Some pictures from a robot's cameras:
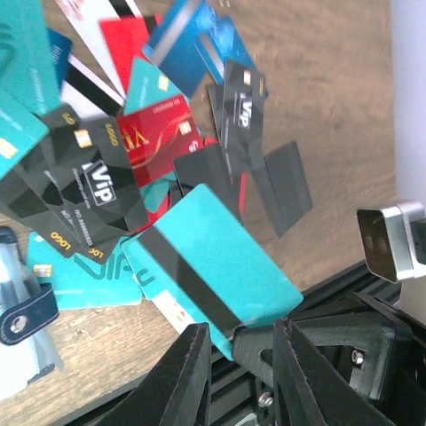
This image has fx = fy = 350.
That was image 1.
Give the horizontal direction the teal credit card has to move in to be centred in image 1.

Right.

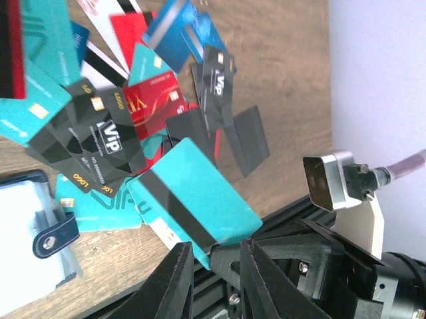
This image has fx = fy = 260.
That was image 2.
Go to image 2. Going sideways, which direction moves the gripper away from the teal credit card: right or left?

Right.

